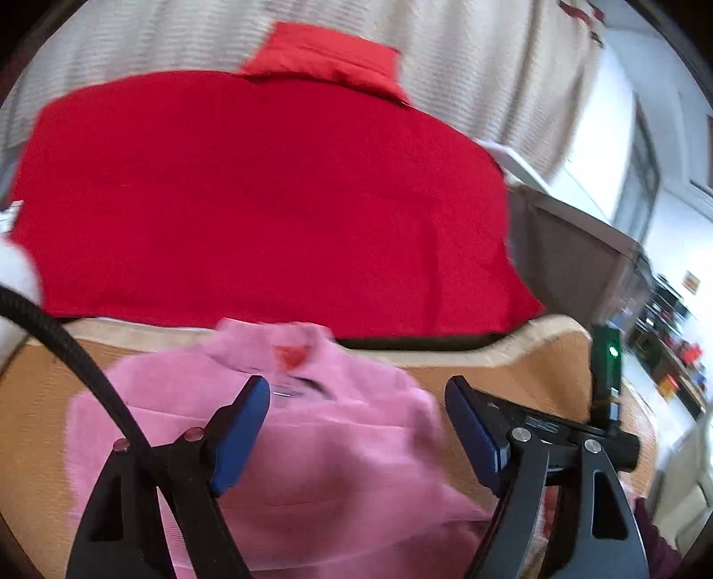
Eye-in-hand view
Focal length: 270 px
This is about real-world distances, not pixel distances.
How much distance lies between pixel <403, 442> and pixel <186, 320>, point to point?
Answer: 348mm
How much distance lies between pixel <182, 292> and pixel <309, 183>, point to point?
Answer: 280mm
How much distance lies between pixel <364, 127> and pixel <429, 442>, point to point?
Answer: 556mm
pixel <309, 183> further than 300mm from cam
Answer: Yes
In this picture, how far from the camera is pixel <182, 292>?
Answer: 362mm
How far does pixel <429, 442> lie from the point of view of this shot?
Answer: 284mm
